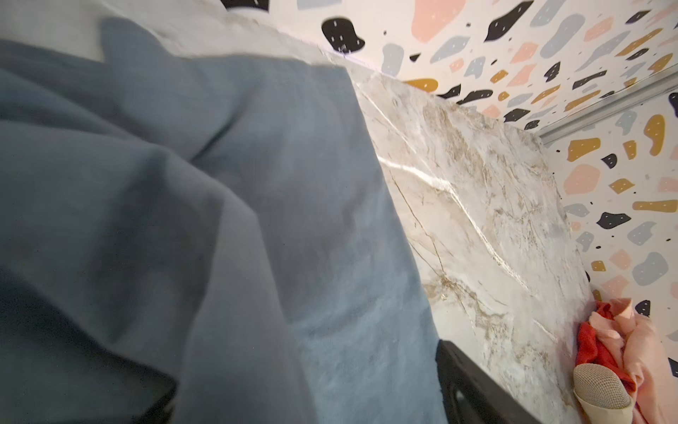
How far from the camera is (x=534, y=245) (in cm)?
35.3

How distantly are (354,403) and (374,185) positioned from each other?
0.141 metres

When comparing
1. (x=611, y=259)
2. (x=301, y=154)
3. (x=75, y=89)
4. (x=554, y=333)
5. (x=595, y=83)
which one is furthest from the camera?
(x=611, y=259)

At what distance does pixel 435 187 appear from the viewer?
0.807 ft

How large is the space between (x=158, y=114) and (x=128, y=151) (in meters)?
0.030

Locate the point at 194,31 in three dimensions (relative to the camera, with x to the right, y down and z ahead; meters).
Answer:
(-0.085, -0.107, 0.144)

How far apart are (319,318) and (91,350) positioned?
0.099 m

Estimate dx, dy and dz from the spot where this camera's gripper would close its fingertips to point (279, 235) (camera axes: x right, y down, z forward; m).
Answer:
(-0.032, -0.043, 0.048)

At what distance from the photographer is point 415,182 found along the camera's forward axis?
0.229 m

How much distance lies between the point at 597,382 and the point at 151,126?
0.500m

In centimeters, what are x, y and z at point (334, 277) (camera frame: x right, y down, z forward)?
(0.0, 3.4, 15.6)

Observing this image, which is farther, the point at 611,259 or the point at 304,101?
the point at 611,259

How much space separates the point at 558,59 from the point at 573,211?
350 millimetres

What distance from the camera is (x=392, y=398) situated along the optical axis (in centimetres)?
15.8

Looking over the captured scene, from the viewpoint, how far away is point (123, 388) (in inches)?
3.67

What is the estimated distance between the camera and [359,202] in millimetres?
183

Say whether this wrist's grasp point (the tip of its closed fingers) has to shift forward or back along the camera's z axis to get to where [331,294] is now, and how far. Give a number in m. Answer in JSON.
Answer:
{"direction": "forward", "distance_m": 0.057}

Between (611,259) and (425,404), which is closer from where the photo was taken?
(425,404)

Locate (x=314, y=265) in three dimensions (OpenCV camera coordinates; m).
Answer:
(-0.013, 0.026, 0.150)

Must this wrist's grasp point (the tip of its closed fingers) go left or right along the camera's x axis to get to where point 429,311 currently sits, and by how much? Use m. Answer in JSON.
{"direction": "right", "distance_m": 0.079}

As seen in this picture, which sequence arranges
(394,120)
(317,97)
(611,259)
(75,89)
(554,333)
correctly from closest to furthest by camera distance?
1. (75,89)
2. (317,97)
3. (394,120)
4. (554,333)
5. (611,259)

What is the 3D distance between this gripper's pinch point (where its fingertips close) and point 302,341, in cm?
4.6

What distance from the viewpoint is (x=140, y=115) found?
0.387 feet

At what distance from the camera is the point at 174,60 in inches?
5.24

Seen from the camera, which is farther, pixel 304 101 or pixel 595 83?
pixel 595 83

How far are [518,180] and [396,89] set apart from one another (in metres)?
0.271

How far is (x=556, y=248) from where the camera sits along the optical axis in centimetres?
40.0
